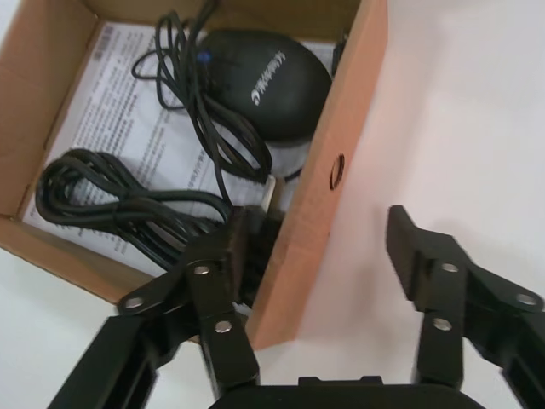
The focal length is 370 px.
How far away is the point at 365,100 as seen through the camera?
199 mm

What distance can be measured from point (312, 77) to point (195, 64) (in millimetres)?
73

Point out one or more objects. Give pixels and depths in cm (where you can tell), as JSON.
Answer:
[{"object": "table", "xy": [530, 128], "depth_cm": 18.1}, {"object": "cables", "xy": [106, 200]}]

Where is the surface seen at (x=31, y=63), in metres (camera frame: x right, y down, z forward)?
(-0.174, -0.102, 0.281)

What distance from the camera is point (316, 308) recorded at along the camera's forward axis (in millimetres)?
201

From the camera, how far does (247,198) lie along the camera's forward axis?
22.8 centimetres

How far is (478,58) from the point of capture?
197 mm

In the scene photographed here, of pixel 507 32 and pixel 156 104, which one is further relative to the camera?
pixel 156 104

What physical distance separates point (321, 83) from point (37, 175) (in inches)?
9.07

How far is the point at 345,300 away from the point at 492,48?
0.523 feet

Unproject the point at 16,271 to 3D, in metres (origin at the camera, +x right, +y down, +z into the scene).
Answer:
(-0.179, 0.047, 0.271)

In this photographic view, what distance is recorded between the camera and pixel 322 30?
0.226m

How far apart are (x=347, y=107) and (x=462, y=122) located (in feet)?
0.231

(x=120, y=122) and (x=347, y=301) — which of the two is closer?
(x=347, y=301)

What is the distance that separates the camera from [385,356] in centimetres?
18.5

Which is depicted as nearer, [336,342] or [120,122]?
[336,342]

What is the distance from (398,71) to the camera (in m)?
0.211

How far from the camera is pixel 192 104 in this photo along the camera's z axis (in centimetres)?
22.3
